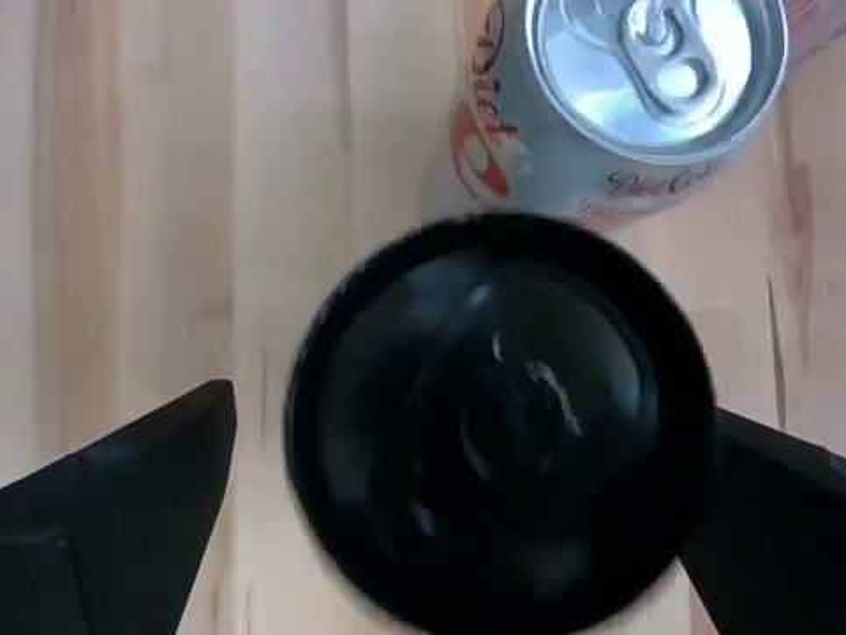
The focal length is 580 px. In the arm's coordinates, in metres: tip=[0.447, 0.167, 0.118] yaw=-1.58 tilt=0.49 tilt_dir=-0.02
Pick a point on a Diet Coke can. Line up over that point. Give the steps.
Diet Coke can: at (631, 96)
Spot straight below the gripper: (444, 408)
Offset right in the image ≈ 0.036 m
Offset up in the image ≈ 0.060 m
Image right, in the arm's axes = (cos(yaw), sin(yaw)) = (cos(-1.58), sin(-1.58)) = (-0.009, -1.000)
Image up, in the arm's axes = (-sin(yaw), cos(yaw)) = (1.000, -0.009)
Move = offset right * image right + offset up * image up = 0.036 * (-0.009, -1.000) + 0.060 * (1.000, -0.009) = (0.060, -0.037) m
Goal = tip + move = (0.447, 0.167) + (0.060, -0.037) = (0.507, 0.130) m
Length of the move = sqrt(0.060^2 + (-0.037)^2) = 0.070 m
Already lined up (within 0.02 m)? 0.070 >= 0.02, so no
